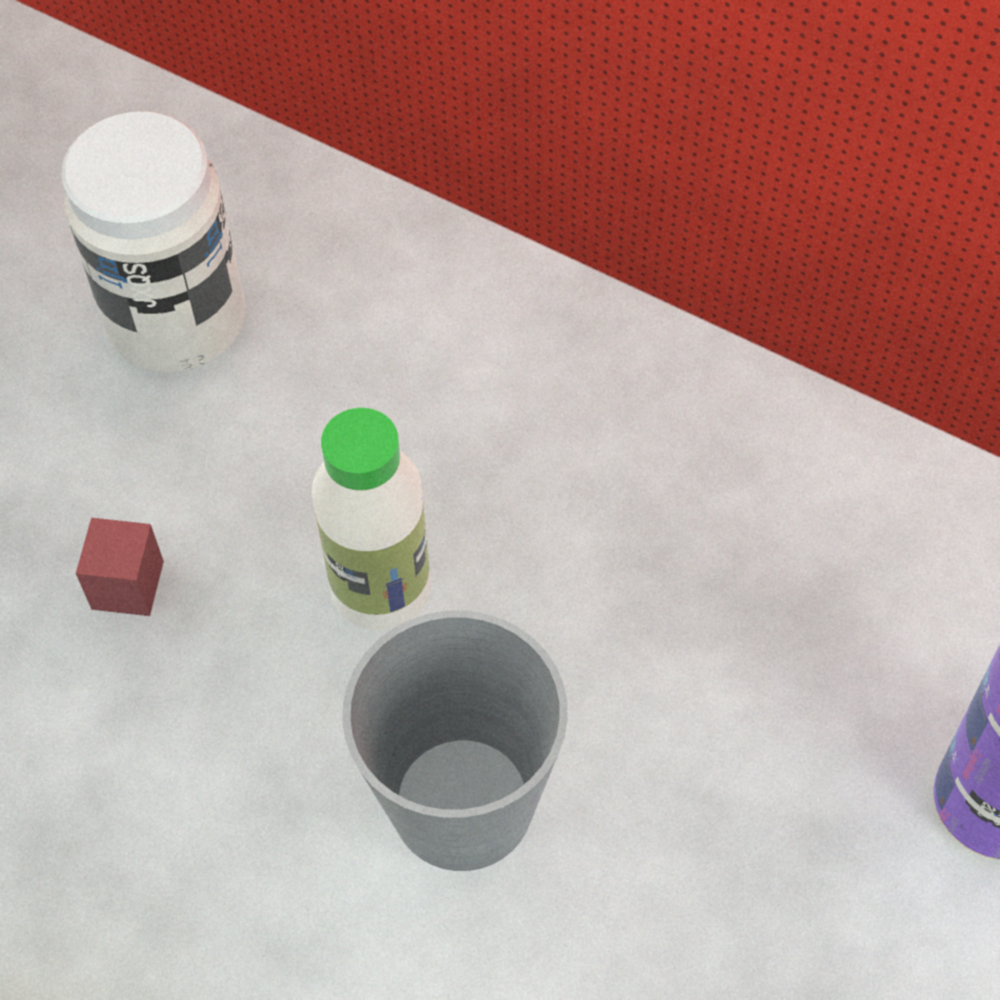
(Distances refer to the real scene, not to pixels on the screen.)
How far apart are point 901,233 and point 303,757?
0.566m

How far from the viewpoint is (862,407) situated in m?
0.864

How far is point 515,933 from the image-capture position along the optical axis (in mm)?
739

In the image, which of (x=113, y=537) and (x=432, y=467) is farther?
(x=432, y=467)

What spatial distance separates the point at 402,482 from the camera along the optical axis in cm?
73.2

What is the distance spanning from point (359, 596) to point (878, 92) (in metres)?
0.482

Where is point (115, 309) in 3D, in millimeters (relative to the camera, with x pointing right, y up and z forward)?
(-173, 86, 838)

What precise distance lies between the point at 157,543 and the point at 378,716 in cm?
15.0

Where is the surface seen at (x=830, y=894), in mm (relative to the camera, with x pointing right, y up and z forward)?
(132, -158, 745)

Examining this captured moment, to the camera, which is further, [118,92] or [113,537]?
[118,92]

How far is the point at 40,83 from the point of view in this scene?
3.194 ft

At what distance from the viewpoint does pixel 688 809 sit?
0.764 metres

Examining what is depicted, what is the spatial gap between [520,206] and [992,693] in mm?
754

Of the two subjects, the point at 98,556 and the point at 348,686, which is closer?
the point at 348,686

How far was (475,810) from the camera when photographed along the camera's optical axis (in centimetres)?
66.7

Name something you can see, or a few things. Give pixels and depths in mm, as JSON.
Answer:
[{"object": "bottle", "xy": [371, 521], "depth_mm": 732}, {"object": "jar", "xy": [154, 240], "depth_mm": 795}]

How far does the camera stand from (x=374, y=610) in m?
0.792

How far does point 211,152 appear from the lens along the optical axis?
94.8 cm
